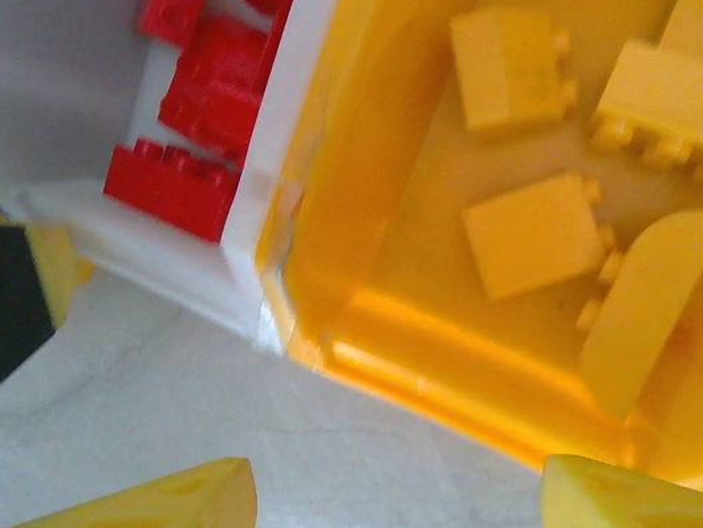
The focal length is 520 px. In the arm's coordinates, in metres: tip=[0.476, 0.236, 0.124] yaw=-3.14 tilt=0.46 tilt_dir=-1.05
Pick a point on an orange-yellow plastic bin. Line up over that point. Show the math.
Orange-yellow plastic bin: pixel (372, 185)
Going straight down, the gripper lands at: (437, 406)
Offset right in the image ≈ -0.022 m
Offset up in the image ≈ 0.062 m
Image right, in the arm's axes = (cos(yaw), sin(yaw)) = (cos(-3.14), sin(-3.14)) = (-1.000, -0.002)
Image up, in the arm's axes = (-sin(yaw), cos(yaw)) = (0.002, -1.000)
Move = offset right · image right + offset up · image up = -0.022 · (-1.000, -0.002) + 0.062 · (0.002, -1.000) = (0.022, -0.062) m
Goal = tip + move = (0.476, 0.236) + (0.022, -0.062) = (0.498, 0.174) m
Length of the move = √(0.022² + (-0.062)²) = 0.066 m
Already lined up (within 0.02 m)? 0.066 ≥ 0.02, so no
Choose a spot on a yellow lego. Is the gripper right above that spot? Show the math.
Yellow lego: pixel (507, 47)
Going straight down, the gripper lands at: (437, 406)
Offset right in the image ≈ 0.018 m
Offset up in the image ≈ 0.104 m
Image right, in the arm's axes = (cos(yaw), sin(yaw)) = (cos(-3.14), sin(-3.14)) = (-1.000, -0.002)
Image up, in the arm's axes = (-sin(yaw), cos(yaw)) = (0.002, -1.000)
Move = offset right · image right + offset up · image up = 0.018 · (-1.000, -0.002) + 0.104 · (0.002, -1.000) = (-0.018, -0.104) m
Goal = tip + move = (0.476, 0.236) + (-0.018, -0.104) = (0.458, 0.132) m
Length of the move = √((-0.018)² + (-0.104)²) = 0.106 m
Lined up (within 0.02 m)? 0.106 ≥ 0.02, so no
